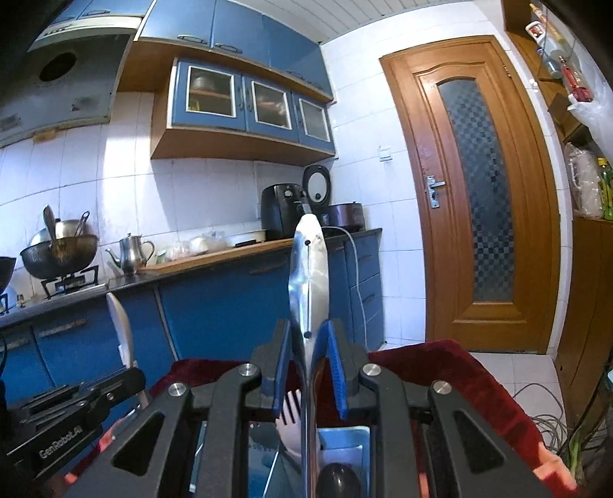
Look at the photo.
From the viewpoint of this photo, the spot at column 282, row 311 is 81.1 cm away.
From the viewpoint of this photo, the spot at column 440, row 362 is 31.6 cm away.
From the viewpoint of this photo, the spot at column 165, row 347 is 49.8 cm away.
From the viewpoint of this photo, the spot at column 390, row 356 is 37.9 cm away.
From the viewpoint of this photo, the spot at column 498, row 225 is 91.9 cm away.
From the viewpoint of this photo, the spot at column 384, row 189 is 131.7 cm away.
